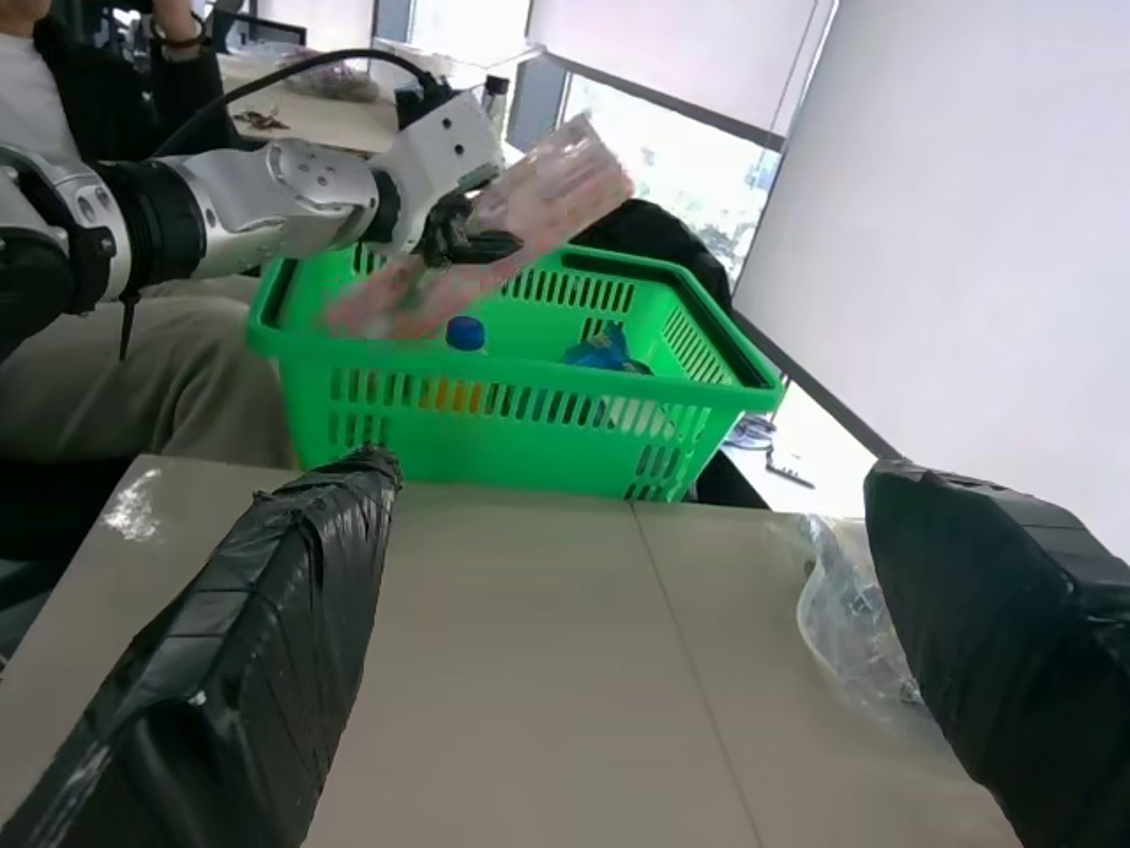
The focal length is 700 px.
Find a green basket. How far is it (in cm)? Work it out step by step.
Pixel: (530, 414)
Edges: (247, 339), (784, 388)
Apparent span = √((784 - 247)² + (388 - 339)²) = 539 px
Actual span ≈ 39.3 cm
Depth = focal length · actual span / apparent span = 700 · 39.3 / 539 = 51.0 cm
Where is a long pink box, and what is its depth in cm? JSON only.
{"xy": [530, 195], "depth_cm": 50.1}
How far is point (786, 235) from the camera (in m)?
1.164
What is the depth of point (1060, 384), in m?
0.710
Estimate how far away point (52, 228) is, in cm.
28.9
